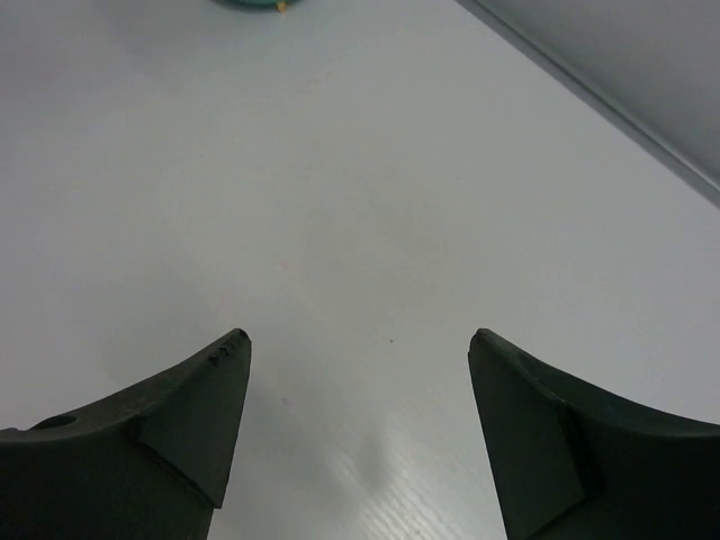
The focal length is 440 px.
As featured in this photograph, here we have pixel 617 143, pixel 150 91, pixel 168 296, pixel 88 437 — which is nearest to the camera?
pixel 88 437

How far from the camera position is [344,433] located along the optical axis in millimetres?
317

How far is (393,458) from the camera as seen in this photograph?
1.027ft

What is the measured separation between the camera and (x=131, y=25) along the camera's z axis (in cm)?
45.2

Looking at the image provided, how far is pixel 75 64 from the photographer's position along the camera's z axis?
1.393 ft

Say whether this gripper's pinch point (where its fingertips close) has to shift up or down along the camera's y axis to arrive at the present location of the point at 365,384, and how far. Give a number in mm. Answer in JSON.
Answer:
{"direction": "down", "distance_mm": 60}

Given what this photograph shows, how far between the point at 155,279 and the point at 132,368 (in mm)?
70

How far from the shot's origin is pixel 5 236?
1.147ft

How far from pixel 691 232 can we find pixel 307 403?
387mm

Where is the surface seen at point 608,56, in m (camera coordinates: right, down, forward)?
(0.273, -0.244, 0.493)

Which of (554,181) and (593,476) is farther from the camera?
(554,181)

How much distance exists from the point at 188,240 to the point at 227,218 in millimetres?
37

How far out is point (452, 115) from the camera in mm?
442

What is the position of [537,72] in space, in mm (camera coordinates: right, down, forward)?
(187, -218, 478)

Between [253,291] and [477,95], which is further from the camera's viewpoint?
[477,95]

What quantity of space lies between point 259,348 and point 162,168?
0.187m

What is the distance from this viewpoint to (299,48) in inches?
18.09

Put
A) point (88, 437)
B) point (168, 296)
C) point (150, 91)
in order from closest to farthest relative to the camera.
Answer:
1. point (88, 437)
2. point (168, 296)
3. point (150, 91)

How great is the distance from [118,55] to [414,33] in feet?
1.008

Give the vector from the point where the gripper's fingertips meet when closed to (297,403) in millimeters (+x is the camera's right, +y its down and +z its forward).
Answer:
(-47, 72, 174)

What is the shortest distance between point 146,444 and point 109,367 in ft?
0.936

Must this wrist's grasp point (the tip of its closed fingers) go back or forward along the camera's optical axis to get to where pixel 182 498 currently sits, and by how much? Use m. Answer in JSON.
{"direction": "back", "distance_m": 0.055}

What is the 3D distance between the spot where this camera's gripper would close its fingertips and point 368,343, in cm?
19.8

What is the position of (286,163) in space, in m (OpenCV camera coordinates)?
(-0.072, -0.099, 0.402)

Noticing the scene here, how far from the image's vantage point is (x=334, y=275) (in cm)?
36.4

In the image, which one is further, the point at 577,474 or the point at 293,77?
the point at 293,77

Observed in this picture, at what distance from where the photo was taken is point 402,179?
406 mm
